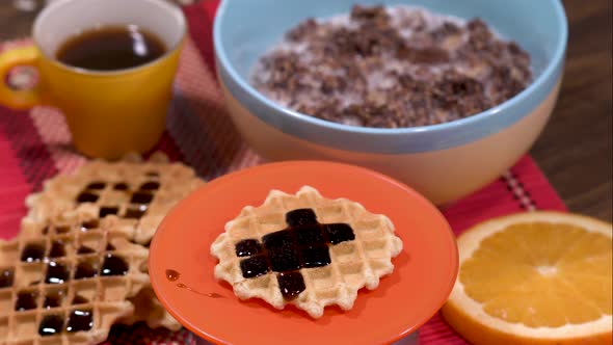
Input: I'm curious how long the syrup drip on plate is. In metres, please. Digits only.
Output: 0.025
Input: what is distance of the round waffle near (304, 250) to the camera
In metres, please. Digits only.
Output: 0.500
Input: Which is farther away in this picture, the dark syrup drizzle near (292, 249) or the dark coffee in mug?
Output: dark coffee in mug
Input: how long the chocolate cereal is (metres)? Digits only.
Output: 0.140
Input: Who is nearer to the camera, the chocolate cereal or the syrup drip on plate?
Output: syrup drip on plate
Input: How long is the dark syrup drizzle near (292, 249) in reality (metres)? Digits only.
Output: 0.048
